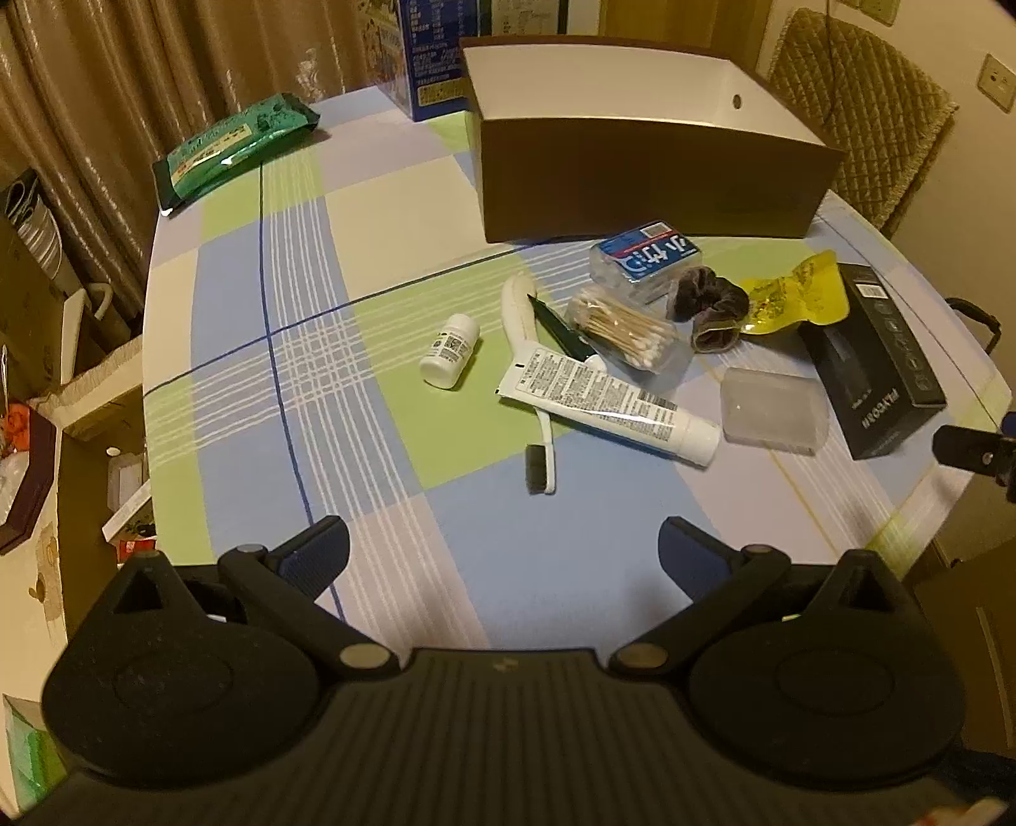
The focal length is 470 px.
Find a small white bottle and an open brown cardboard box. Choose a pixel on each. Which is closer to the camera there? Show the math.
Small white bottle: pixel (449, 351), depth: about 30.2 cm
Open brown cardboard box: pixel (642, 178), depth: about 34.9 cm
Depths: 30.2 < 34.9
Closer: small white bottle
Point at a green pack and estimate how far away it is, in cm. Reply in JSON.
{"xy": [232, 148], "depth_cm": 42.6}
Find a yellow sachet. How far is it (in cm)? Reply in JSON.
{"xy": [796, 295], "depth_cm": 29.6}
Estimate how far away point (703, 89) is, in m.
0.459
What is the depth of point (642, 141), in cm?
31.6
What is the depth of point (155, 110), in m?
0.764
